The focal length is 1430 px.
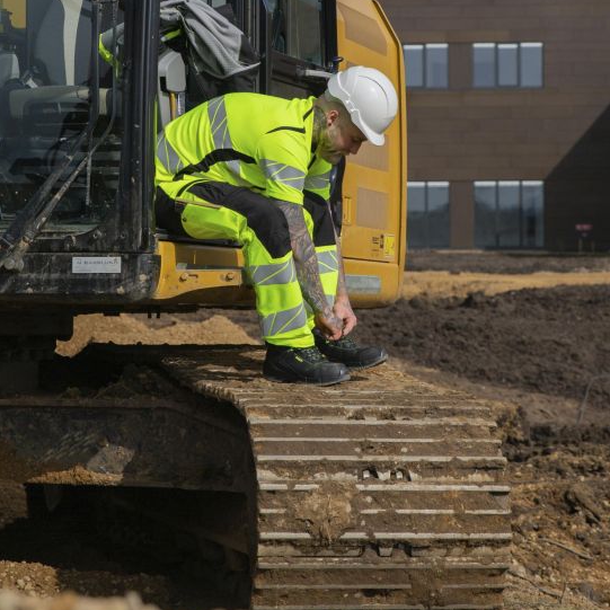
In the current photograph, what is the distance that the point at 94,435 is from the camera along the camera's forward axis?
561 centimetres

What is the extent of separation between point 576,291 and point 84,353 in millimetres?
13168

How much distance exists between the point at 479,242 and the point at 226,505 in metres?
36.1

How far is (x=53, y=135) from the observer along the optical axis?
5365 mm

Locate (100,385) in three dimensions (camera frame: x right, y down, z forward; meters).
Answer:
(-0.97, 0.38, 6.81)

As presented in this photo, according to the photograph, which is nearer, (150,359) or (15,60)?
(15,60)

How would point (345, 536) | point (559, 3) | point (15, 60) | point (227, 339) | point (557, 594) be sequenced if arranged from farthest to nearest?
point (559, 3) → point (227, 339) → point (557, 594) → point (15, 60) → point (345, 536)

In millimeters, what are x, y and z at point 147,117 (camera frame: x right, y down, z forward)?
(-570, -676, 5165)

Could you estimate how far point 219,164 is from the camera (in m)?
5.55

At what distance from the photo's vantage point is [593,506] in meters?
8.17

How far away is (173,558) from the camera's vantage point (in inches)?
255

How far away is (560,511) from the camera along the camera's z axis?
8.25m

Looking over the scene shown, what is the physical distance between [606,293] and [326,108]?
14012 millimetres

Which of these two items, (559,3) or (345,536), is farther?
(559,3)

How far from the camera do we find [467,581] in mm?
4660

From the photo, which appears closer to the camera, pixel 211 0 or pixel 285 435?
pixel 285 435

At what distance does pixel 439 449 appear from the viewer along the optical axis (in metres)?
4.77

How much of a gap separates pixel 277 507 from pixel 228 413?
96 centimetres

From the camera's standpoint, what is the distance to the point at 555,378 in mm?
13933

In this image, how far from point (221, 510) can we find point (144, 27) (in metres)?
1.89

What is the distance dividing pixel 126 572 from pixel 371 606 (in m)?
2.06

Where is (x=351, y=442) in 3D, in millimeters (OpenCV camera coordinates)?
(153, 454, 4728)

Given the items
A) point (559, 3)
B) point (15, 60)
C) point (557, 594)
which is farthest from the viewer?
point (559, 3)
